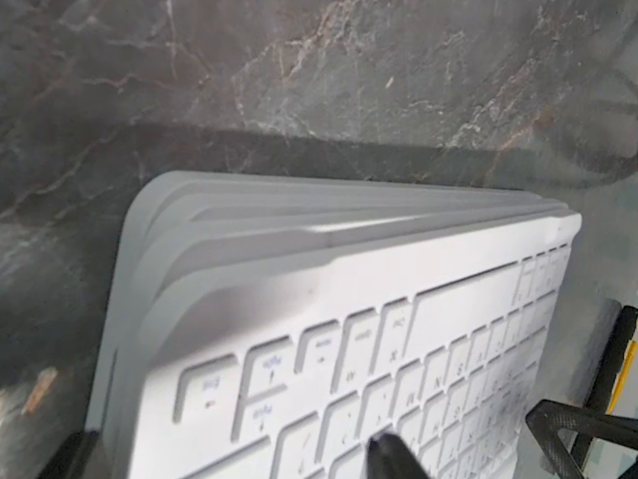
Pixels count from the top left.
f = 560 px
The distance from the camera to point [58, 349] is 0.104 m.
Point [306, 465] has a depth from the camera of 0.143 m.
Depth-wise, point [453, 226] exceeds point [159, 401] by 0.091 m.
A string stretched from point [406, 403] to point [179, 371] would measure 0.099 m.
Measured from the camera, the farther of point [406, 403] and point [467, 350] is point [467, 350].
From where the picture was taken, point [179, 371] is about 0.096 m away.
